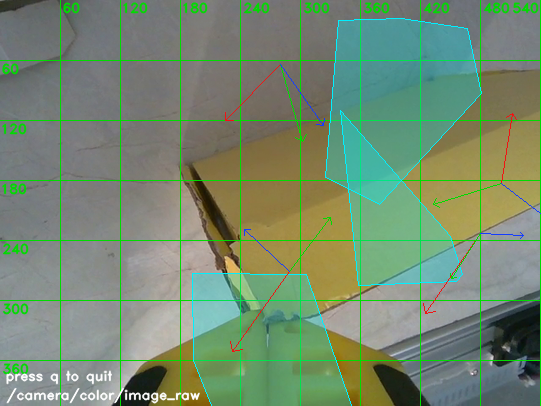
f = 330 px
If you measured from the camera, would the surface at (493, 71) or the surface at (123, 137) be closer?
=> the surface at (123, 137)
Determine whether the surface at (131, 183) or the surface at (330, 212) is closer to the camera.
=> the surface at (330, 212)
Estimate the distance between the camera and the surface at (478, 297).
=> 0.369m
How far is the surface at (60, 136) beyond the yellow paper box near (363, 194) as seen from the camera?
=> 0.069m
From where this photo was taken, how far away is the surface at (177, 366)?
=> 0.063m
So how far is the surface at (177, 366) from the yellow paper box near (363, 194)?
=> 0.085m
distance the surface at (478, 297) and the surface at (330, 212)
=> 0.350m
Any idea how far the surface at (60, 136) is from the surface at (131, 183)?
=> 0.047m
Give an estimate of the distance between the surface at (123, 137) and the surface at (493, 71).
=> 0.273m
